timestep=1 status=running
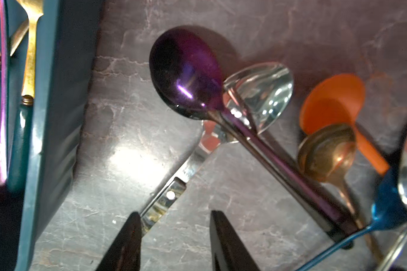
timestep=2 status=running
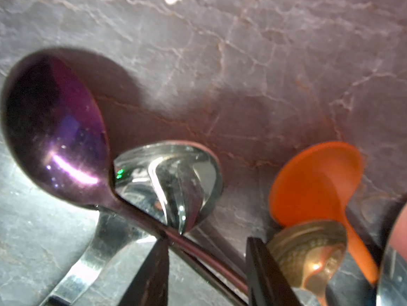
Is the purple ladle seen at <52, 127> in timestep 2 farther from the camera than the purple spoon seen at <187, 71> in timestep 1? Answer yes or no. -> no
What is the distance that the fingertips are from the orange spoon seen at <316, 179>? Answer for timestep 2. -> 5.3 centimetres
